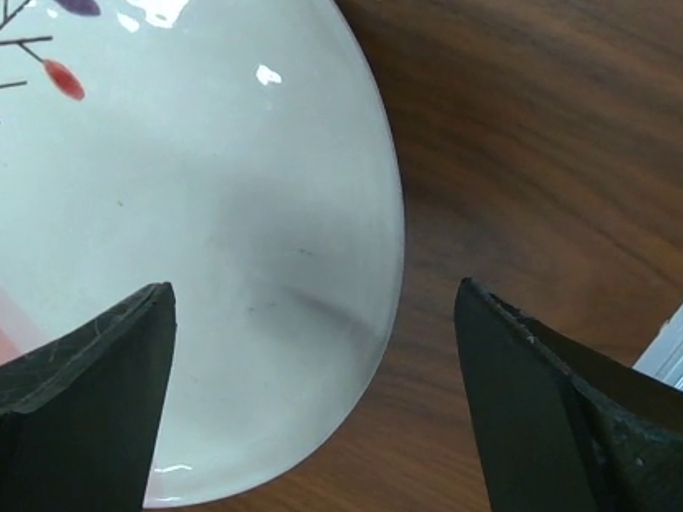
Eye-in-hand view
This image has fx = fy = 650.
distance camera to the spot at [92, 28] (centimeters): 15.5
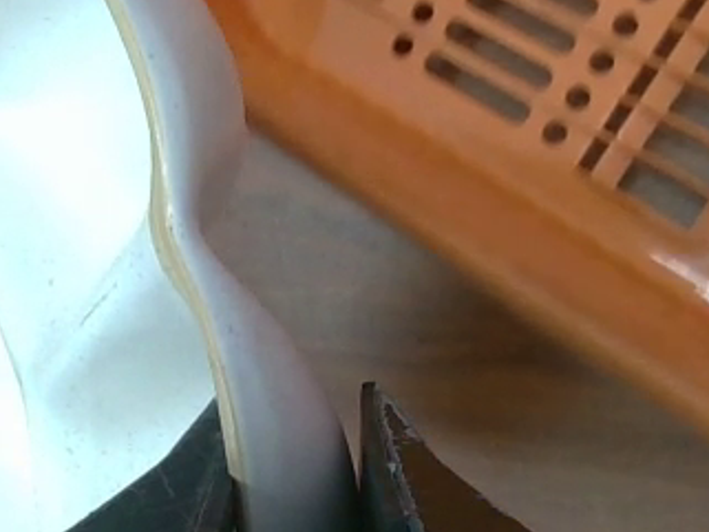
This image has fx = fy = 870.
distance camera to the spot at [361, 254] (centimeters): 39.9
